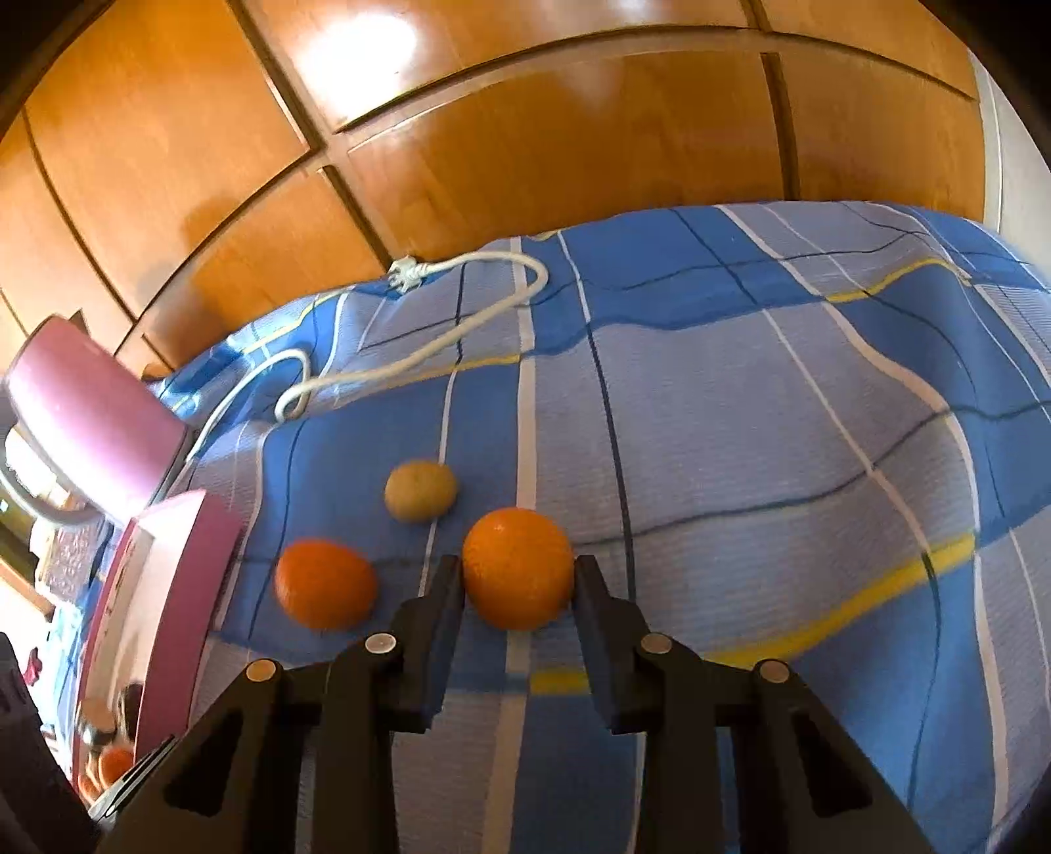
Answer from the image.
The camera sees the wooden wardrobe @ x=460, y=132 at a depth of 9.6 inches.
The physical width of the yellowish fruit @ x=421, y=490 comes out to 1.2 inches.
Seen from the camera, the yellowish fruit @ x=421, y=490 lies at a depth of 6.1 inches.
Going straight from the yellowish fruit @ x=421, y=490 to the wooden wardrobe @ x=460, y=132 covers 11.3 inches.
